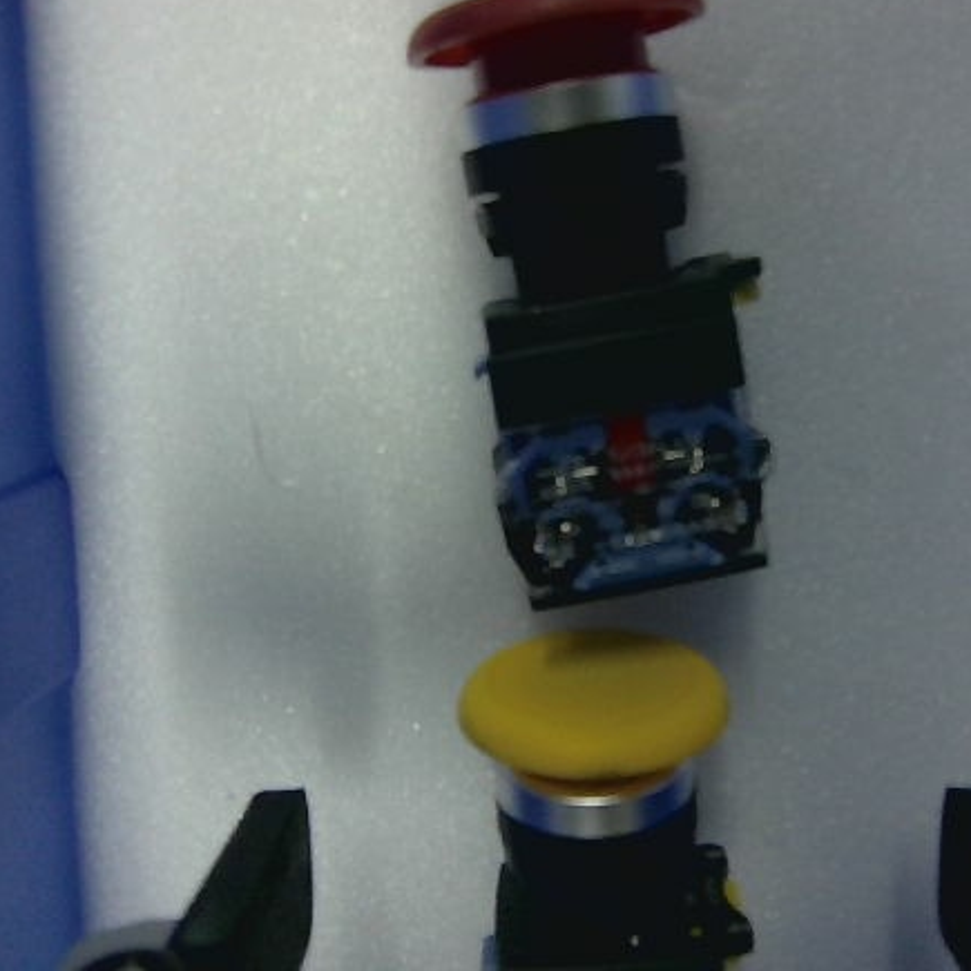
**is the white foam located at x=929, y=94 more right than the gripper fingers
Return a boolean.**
true

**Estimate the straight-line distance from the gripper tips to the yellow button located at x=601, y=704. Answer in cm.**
approx. 2.6cm

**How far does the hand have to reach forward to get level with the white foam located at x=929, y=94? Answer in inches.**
approx. 0.4in

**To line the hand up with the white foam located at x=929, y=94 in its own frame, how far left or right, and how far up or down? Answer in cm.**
4.4cm right, 10.9cm up

